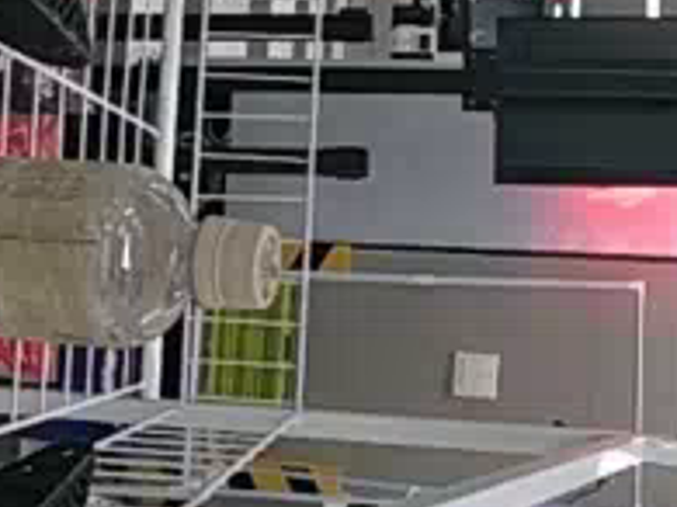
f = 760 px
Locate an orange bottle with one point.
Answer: not in view
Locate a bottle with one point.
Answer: column 53, row 251
